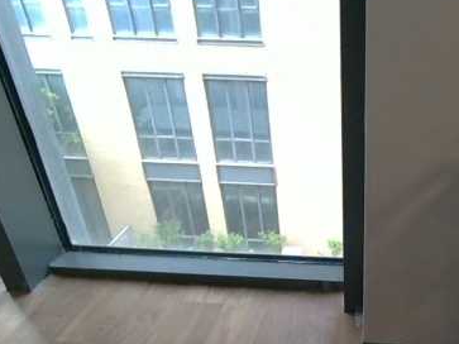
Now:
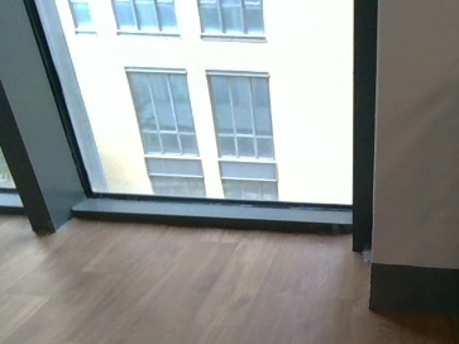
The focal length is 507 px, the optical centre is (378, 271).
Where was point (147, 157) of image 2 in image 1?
[144, 162]
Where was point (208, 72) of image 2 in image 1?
[204, 77]
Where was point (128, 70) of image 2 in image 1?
[124, 75]
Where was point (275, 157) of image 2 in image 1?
[273, 161]
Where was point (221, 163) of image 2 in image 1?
[219, 168]
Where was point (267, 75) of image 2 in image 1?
[264, 79]
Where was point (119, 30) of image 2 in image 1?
[115, 36]
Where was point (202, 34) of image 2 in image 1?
[199, 39]
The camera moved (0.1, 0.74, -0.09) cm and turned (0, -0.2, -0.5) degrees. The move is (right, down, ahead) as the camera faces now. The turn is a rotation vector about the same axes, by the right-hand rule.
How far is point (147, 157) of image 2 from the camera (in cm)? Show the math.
Same point in image 1: (144, 162)
Lens distortion: small
With the camera's turn undone = (144, 162) rotated by (0, 0.2, 0.5) degrees = (147, 160)
Disparity in y = 160 - 157 = 3 px, too small to triangulate
Estimated depth ≈ 152.2 cm
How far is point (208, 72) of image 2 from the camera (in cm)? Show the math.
Same point in image 1: (204, 77)
Lens distortion: small
With the camera's turn undone = (204, 77) rotated by (0, 0.2, 0.5) degrees = (208, 76)
Disparity in y = 76 - 72 = 4 px, too small to triangulate
Estimated depth ≈ 139.4 cm
